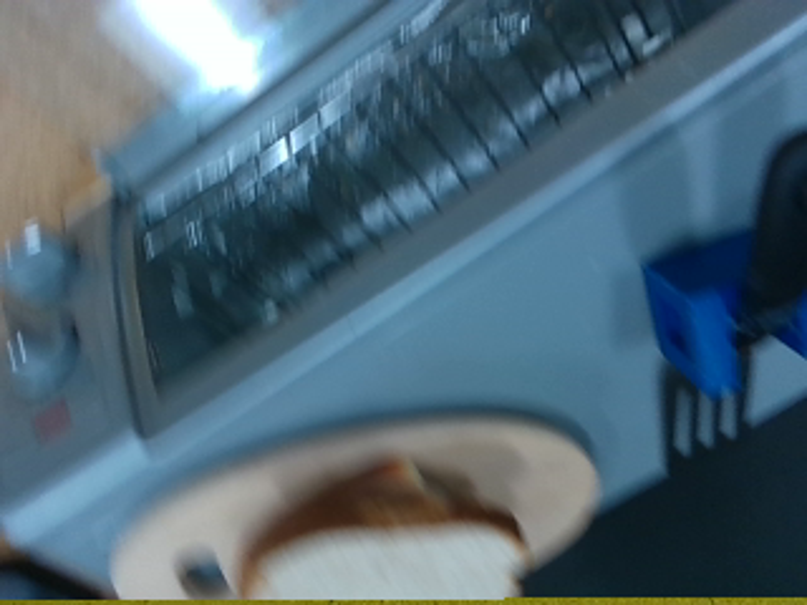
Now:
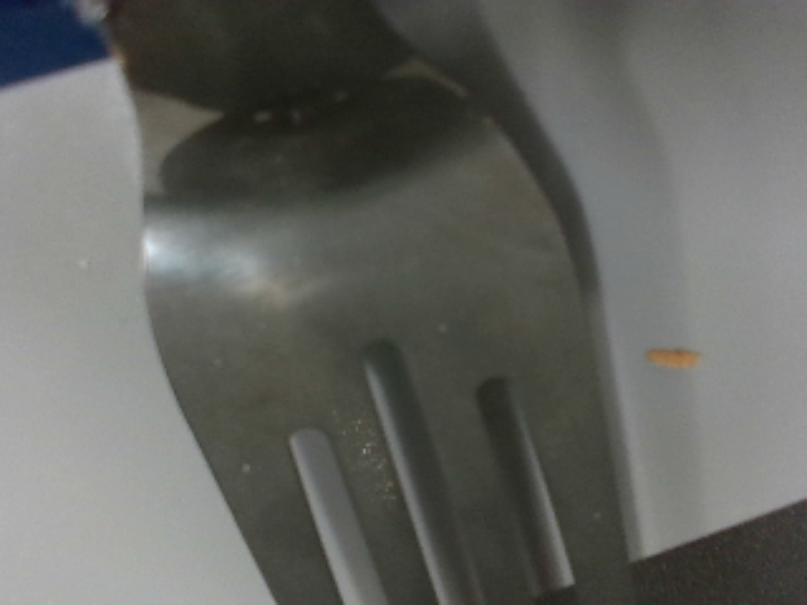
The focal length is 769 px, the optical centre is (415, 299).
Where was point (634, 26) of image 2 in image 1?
out of view
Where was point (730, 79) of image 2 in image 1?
out of view
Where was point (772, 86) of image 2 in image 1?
out of view
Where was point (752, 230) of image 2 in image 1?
out of view
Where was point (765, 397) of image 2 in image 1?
out of view
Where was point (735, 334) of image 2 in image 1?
out of view
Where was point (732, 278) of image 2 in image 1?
out of view
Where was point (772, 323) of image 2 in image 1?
out of view
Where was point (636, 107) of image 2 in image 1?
out of view
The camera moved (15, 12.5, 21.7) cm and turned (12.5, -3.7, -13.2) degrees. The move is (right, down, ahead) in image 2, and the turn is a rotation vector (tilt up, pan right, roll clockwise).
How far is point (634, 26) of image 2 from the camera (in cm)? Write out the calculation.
In image 1: out of view, so can't triangulate
Estimated depth ≈ 8.1 cm
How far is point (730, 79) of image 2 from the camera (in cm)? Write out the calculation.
In image 1: out of view, so can't triangulate
Estimated depth ≈ 8.4 cm
